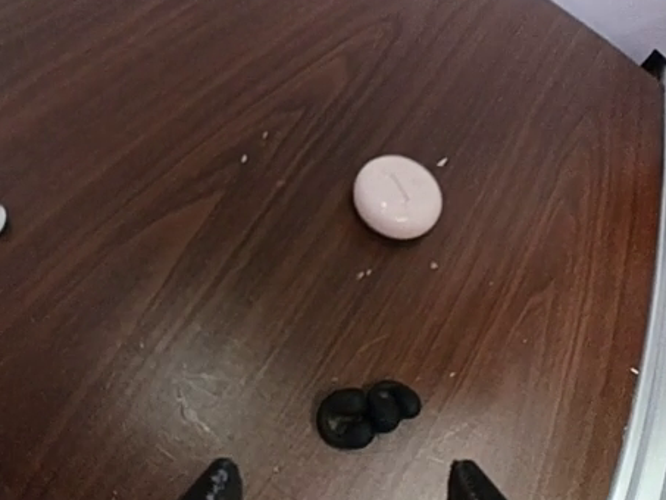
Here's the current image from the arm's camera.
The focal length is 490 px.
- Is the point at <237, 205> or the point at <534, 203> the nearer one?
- the point at <237, 205>
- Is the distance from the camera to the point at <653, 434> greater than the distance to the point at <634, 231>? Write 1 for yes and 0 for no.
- 0
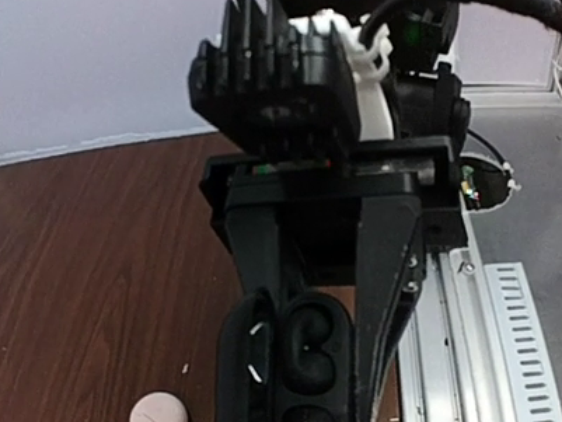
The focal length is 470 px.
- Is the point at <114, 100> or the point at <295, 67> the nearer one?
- the point at <295, 67>
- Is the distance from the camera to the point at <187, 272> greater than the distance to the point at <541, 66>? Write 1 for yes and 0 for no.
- 0
